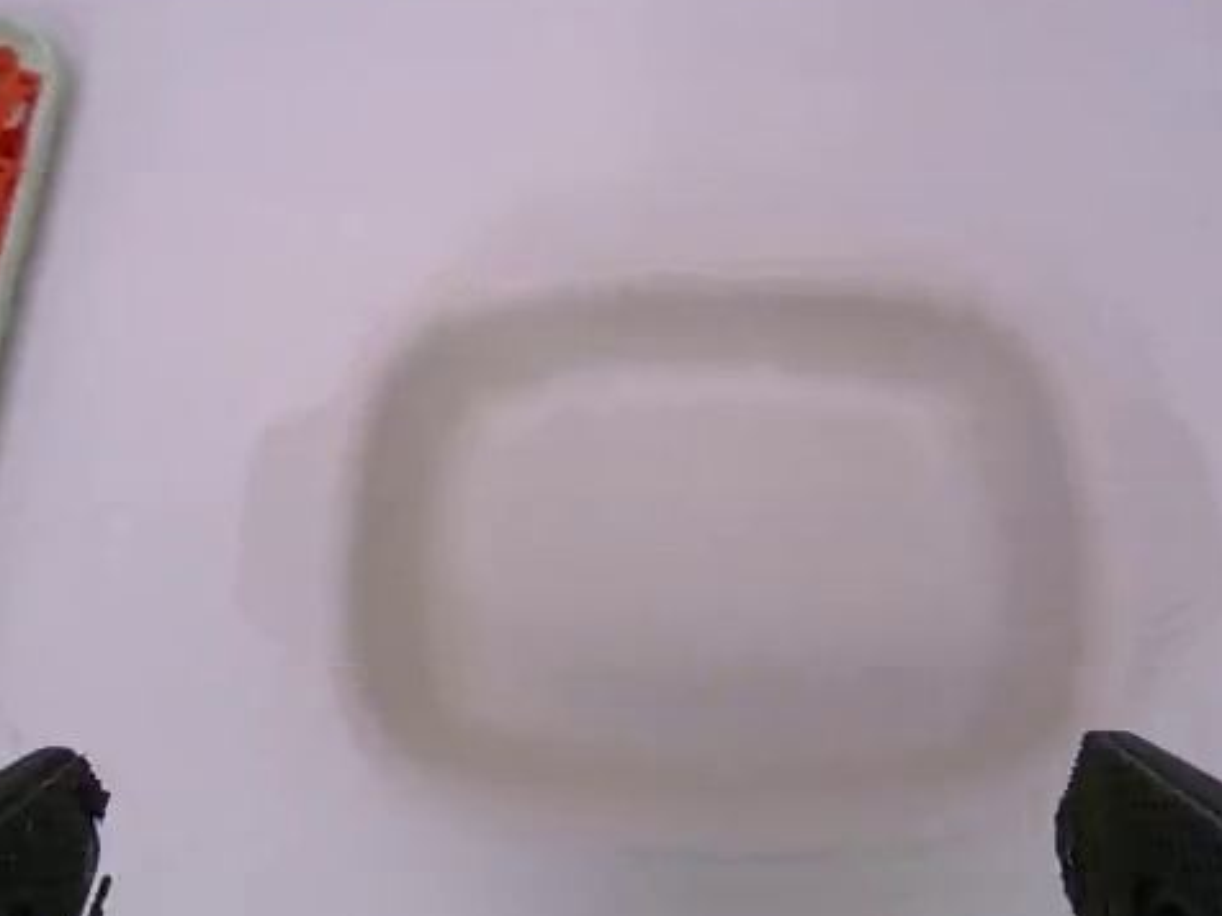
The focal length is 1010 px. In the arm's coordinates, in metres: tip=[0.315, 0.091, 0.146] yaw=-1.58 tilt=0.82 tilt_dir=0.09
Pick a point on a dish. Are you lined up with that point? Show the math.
Dish: at (719, 304)
Spot straight below the gripper: (652, 806)
Error right in the picture ≈ 0.022 m
Error up in the picture ≈ 0.129 m
Picture right, in the arm's axes = (cos(yaw), sin(yaw)) = (cos(-1.58), sin(-1.58)) = (-0.009, -1.000)
Picture up, in the arm's axes = (-sin(yaw), cos(yaw)) = (1.000, -0.009)
Move = error right × picture right + error up × picture up = 0.022 × (-0.009, -1.000) + 0.129 × (1.000, -0.009) = (0.129, -0.023) m
Target = tip + move = (0.315, 0.091) + (0.129, -0.023) = (0.444, 0.068) m
Length of the move = √(0.129² + (-0.023)²) = 0.131 m
Lined up (within 0.02 m)? 0.131 ≥ 0.02, so no
